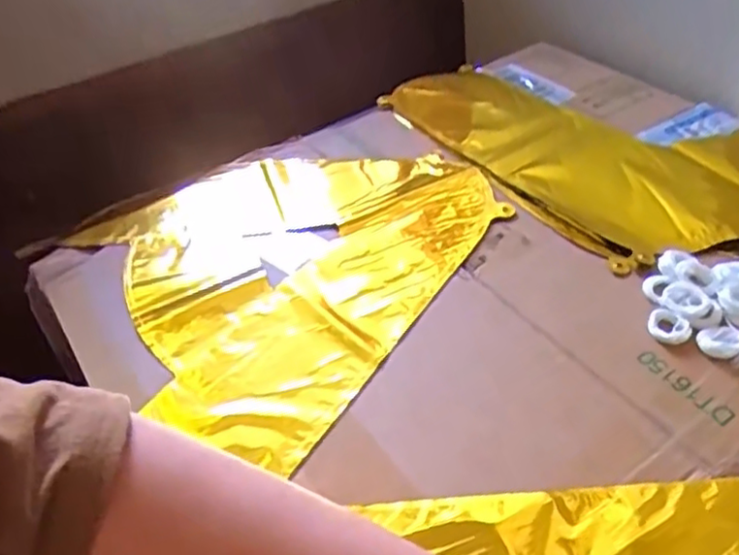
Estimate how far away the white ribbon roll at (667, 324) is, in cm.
42.2
